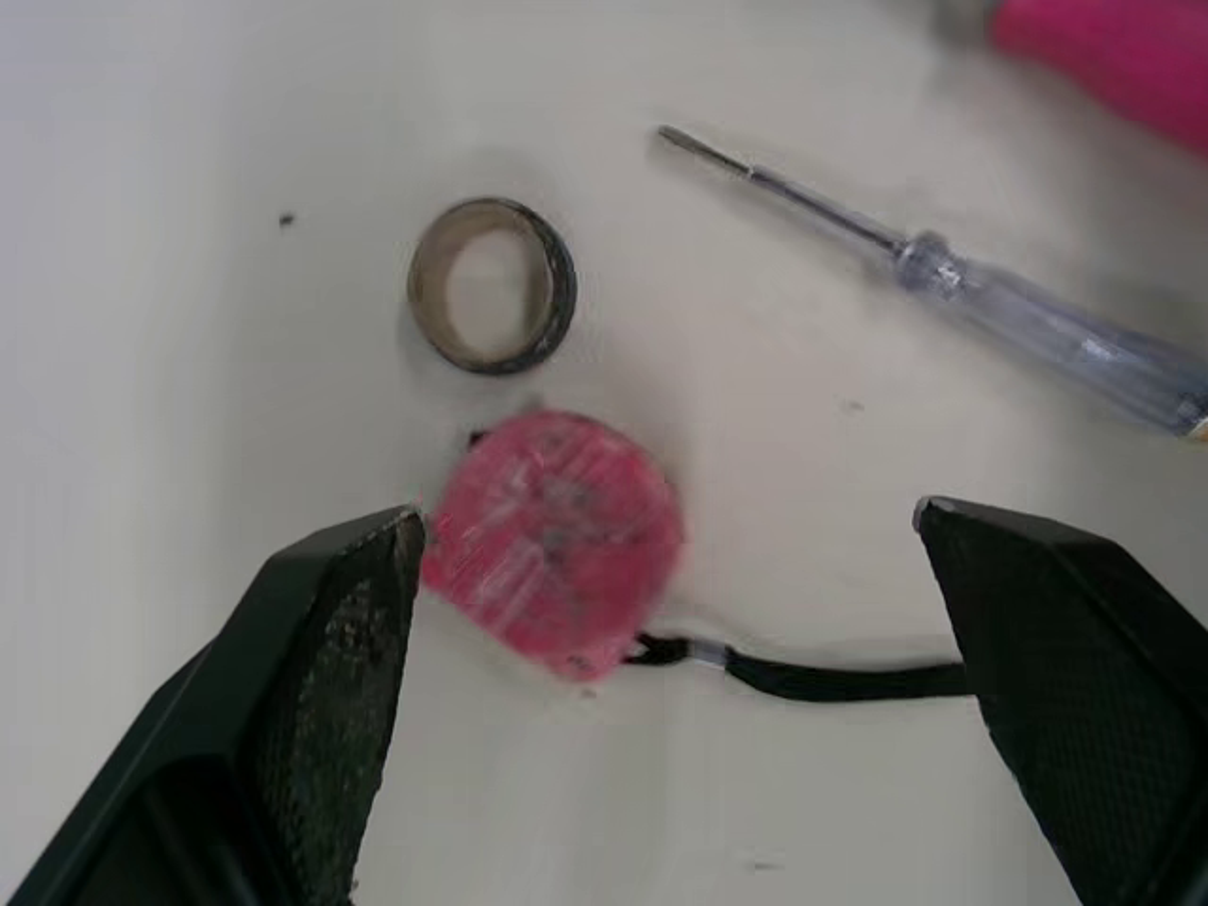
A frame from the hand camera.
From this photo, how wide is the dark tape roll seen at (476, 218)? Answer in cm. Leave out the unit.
4
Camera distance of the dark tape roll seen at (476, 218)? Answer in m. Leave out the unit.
0.17
